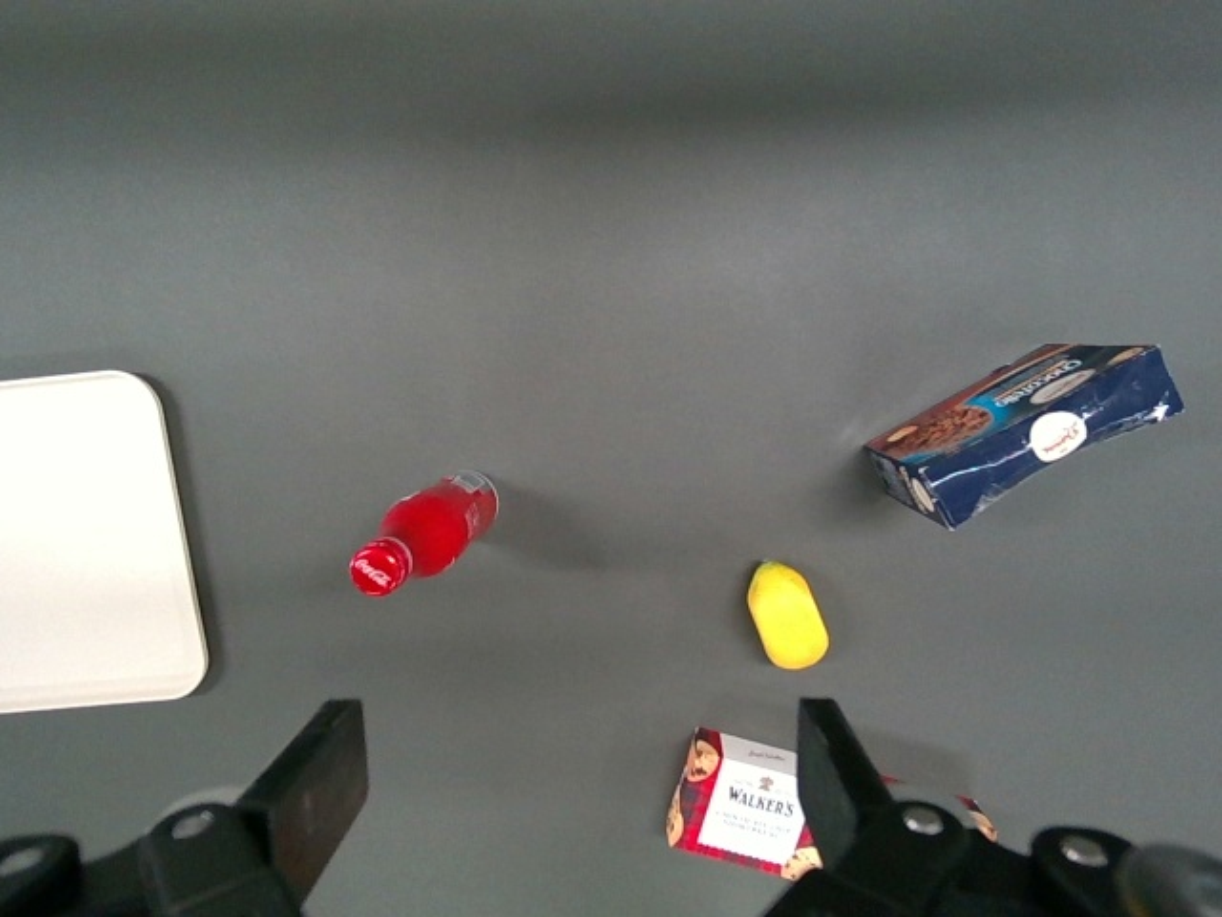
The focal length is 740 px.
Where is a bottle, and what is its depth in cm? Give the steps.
Location: (430, 526)
Opposite edges: (405, 497), (441, 569)
Size in pixels = √((441 - 405)² + (569 - 497)²) = 80 px
Actual size ≈ 5.2 cm
Depth = focal length × actual size / size in pixels = 740 × 5.2 / 80 = 48.1 cm
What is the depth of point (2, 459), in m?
0.578
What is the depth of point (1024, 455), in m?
0.427
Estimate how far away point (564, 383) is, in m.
0.557
